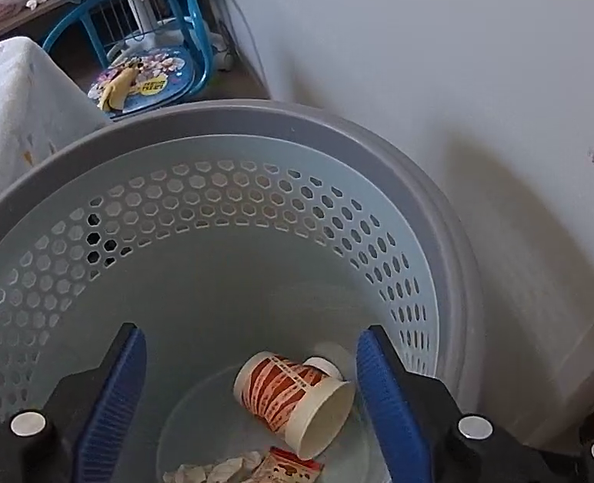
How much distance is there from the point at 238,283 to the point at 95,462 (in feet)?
0.903

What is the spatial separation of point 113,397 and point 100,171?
209 mm

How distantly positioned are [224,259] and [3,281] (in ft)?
0.503

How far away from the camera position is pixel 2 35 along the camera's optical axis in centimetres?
110.5

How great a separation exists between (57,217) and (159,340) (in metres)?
0.141

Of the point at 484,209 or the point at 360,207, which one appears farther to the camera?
the point at 484,209

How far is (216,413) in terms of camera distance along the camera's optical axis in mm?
406

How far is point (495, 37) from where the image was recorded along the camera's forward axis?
19.9cm

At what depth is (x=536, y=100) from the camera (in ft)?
0.627

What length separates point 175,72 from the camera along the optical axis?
0.897 m

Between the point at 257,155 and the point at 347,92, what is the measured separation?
231 mm

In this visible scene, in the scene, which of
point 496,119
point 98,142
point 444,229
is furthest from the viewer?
point 98,142

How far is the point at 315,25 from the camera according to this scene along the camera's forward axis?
46.2cm

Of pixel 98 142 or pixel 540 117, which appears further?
pixel 98 142

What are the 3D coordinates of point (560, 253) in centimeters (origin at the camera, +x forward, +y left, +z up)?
(21.6, -13.5, -0.8)

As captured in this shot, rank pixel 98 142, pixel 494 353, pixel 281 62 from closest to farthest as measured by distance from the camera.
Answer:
1. pixel 98 142
2. pixel 494 353
3. pixel 281 62

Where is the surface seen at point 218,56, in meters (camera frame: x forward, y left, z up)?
(1.119, 0.194, 0.466)

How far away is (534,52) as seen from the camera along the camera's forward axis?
177 mm

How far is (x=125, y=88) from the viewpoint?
87.1 centimetres

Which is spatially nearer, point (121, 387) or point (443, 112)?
point (121, 387)

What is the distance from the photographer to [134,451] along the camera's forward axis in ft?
1.181

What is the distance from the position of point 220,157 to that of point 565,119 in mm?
191

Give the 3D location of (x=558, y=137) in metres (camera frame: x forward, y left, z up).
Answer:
(0.185, -0.119, 0.044)
